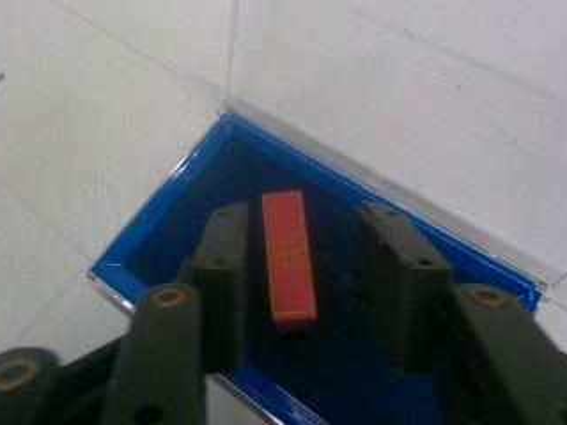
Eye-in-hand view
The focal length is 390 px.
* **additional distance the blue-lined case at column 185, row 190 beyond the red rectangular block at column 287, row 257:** 5.1 cm
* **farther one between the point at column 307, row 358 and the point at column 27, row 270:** The point at column 27, row 270
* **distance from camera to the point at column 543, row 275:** 14.8 cm
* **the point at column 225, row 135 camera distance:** 15.6 cm
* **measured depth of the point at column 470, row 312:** 6.5 cm
